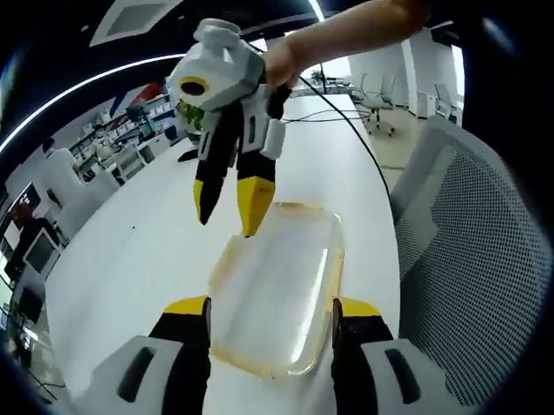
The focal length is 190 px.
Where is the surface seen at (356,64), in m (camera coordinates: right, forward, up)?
(1.996, 3.302, 3.583)

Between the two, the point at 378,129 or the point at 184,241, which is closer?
the point at 184,241

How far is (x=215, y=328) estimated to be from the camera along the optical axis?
180 millimetres

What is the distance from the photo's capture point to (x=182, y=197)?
45.4 centimetres

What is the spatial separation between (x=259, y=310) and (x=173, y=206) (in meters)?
0.360

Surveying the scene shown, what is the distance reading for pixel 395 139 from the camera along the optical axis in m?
2.271

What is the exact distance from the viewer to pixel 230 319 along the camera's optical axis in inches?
7.47

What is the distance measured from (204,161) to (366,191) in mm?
284

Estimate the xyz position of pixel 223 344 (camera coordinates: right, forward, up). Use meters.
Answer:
(-0.060, 0.163, -0.155)

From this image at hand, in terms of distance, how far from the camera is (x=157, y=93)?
13.240 ft

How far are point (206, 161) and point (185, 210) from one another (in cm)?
26.0

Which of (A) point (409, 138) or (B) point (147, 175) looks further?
(A) point (409, 138)

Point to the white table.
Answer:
(125, 260)

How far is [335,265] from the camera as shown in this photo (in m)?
0.223

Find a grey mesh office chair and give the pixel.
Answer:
[470,260]

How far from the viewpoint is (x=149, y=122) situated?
3221 mm

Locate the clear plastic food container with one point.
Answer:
(280, 286)

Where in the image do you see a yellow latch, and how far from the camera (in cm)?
(337, 260), 22.8 cm

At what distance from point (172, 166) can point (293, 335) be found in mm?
785

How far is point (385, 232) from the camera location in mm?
243

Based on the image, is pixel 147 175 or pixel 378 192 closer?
pixel 378 192
